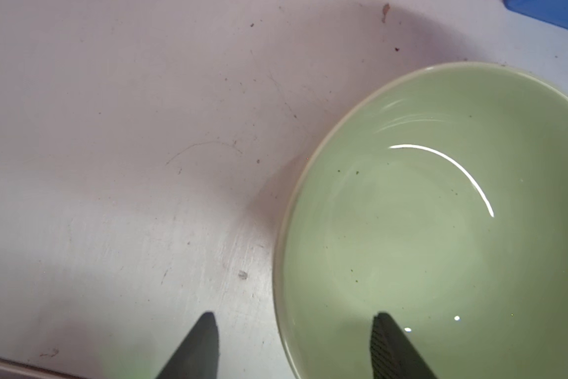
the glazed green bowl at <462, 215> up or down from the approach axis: down
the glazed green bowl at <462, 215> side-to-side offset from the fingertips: 10.1 cm right
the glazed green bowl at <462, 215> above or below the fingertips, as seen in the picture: above
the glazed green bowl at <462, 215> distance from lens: 19.8 cm
